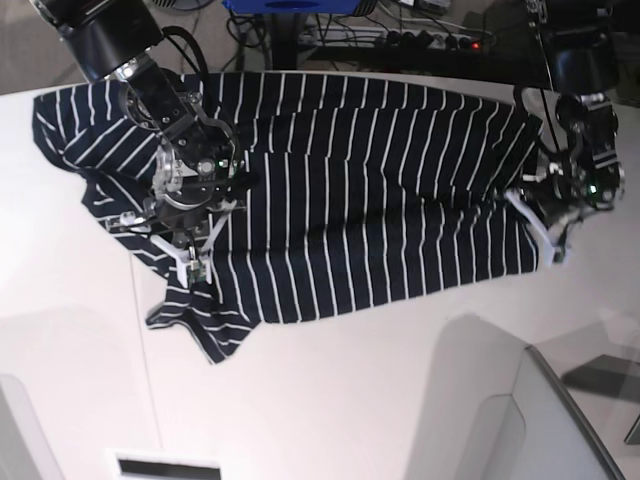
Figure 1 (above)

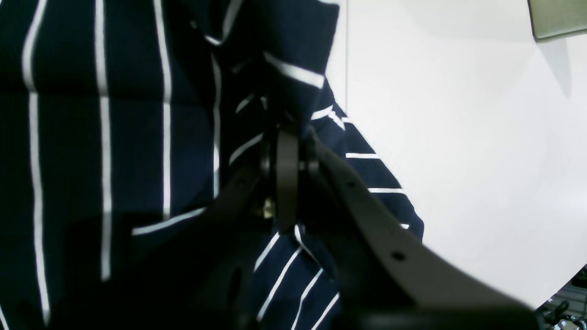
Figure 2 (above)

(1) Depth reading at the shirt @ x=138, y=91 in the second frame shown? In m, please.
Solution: 0.12
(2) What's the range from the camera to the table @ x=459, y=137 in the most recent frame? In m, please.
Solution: 0.26
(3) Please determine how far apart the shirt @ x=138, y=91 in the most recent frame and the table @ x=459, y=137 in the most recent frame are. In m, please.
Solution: 0.29
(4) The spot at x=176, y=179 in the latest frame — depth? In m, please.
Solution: 0.13
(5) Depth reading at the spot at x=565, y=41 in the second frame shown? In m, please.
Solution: 0.40
